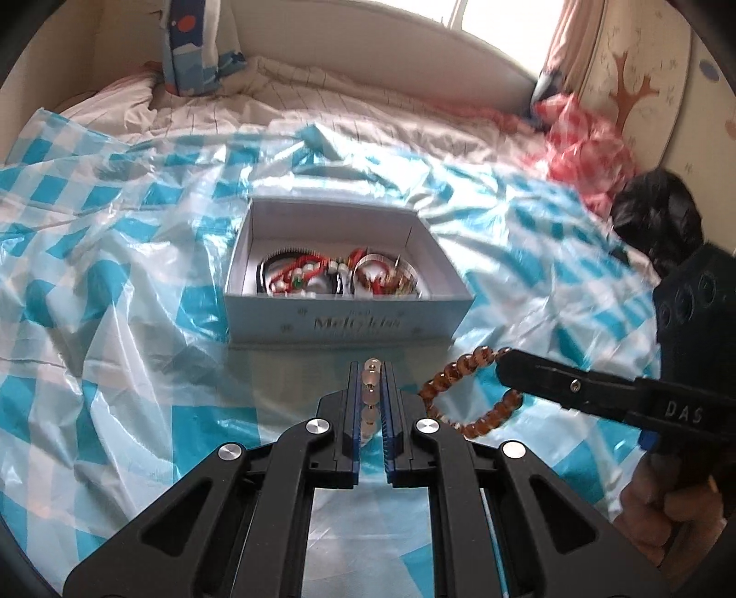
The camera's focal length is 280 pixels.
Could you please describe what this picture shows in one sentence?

A black gripper and a second hand-held gripper marked DAS, which is holding a beaded bracelet, are in front of an open white box of jewelry on a blue and white checked plastic sheet.

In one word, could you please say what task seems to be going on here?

Sorting

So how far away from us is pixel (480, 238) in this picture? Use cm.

33.0 centimeters.

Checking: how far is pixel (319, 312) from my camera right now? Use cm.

17.8 centimeters.

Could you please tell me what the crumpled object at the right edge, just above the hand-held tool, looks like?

A black plastic bag

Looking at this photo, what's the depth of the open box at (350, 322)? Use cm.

19.1 centimeters.

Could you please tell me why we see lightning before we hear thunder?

Light travels much faster than sound, so the flash reaches us first.

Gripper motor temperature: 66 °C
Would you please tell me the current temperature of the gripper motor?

66 °C

